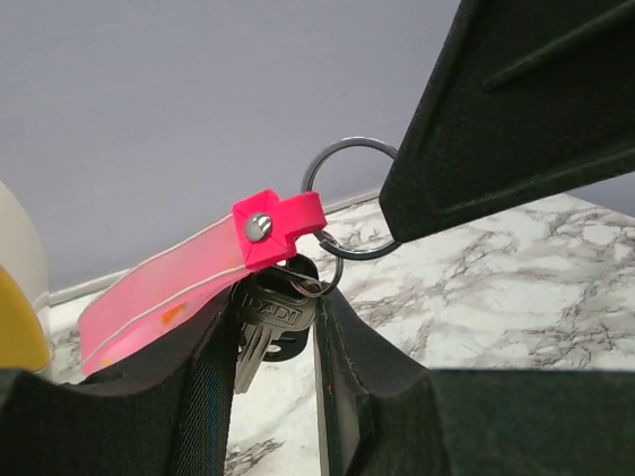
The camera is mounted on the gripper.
If I poke the bright pink tag at (x=161, y=293) on its left side, will it slide toward the centre of the photo?
=> yes
If the robot grabbed the silver key at (x=270, y=308) when it meant to grab the bright pink tag at (x=161, y=293), did it err to the right or left?
=> right
